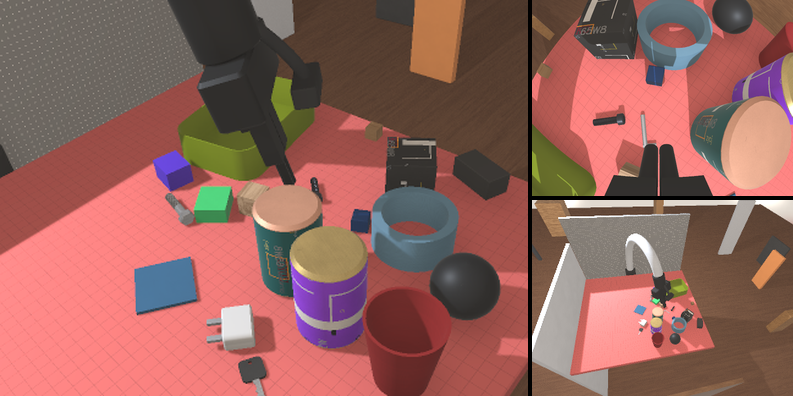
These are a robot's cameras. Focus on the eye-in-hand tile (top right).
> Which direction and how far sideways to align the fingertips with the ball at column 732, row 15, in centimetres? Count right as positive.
10.3
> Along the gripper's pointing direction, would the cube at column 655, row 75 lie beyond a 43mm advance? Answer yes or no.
yes
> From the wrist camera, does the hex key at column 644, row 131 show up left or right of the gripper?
left
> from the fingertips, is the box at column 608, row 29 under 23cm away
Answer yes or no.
yes
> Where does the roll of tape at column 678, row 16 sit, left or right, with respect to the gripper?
right
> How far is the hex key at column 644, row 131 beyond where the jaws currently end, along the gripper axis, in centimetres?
6.7
